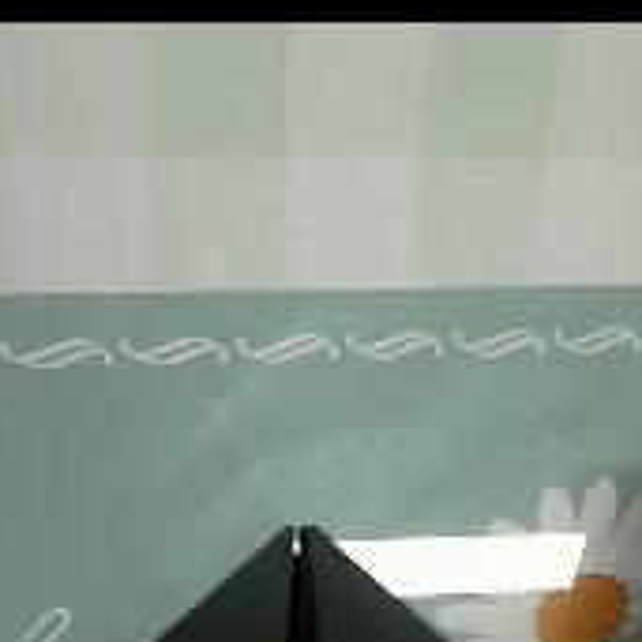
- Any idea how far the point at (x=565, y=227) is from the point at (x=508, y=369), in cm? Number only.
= 5.2
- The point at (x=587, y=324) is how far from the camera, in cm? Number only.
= 30.7
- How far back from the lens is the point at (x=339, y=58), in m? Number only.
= 0.258
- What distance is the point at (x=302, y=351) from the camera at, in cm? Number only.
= 28.7
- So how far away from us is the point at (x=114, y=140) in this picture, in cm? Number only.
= 25.1
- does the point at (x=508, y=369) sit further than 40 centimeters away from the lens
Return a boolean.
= false
